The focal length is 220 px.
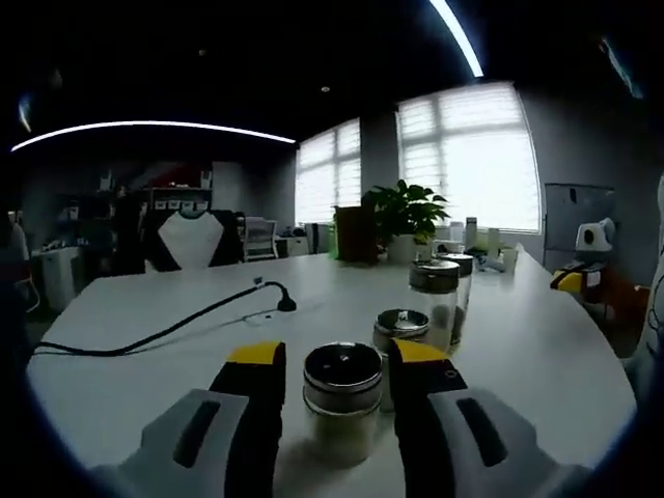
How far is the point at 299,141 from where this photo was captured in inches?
162.18

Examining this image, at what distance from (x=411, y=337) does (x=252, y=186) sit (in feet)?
18.069

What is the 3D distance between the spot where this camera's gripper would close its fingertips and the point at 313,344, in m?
0.180

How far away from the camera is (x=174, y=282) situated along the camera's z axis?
20.86 inches

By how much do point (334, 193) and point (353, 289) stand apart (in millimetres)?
3214

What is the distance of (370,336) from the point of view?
0.302 meters

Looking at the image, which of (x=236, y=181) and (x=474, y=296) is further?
(x=236, y=181)

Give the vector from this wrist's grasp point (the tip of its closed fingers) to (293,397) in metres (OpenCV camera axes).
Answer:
(-0.041, 0.095, 0.046)

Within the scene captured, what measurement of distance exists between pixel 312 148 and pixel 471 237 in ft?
12.141

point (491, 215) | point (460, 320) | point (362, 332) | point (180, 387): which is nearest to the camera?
point (180, 387)

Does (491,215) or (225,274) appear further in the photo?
(491,215)

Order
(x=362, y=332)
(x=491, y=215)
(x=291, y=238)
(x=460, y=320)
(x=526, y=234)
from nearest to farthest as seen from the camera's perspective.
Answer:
(x=460, y=320), (x=362, y=332), (x=526, y=234), (x=491, y=215), (x=291, y=238)

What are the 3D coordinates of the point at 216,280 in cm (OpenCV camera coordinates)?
(-38.2, 10.7, 60.0)

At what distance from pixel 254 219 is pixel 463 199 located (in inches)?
104.15

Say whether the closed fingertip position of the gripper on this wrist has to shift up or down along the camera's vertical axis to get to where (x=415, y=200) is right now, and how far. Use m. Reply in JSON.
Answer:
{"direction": "up", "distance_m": 0.253}

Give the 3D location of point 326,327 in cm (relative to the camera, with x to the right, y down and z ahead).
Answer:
(-2.0, 13.1, 33.6)

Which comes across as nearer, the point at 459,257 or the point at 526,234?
the point at 459,257

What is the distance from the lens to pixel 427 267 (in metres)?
0.204

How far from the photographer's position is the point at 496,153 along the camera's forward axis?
1.776 metres

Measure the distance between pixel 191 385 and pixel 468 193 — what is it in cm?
262.9

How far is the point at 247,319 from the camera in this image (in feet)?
1.147

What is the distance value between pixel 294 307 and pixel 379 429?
0.977ft

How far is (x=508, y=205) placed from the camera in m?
1.771

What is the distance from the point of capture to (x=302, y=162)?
4.187 meters

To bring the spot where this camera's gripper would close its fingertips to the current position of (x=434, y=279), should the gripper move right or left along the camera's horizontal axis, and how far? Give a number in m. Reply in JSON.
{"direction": "right", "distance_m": 0.094}

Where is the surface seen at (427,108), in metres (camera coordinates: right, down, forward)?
(1.169, -1.807, 2.273)

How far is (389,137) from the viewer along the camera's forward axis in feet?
8.877
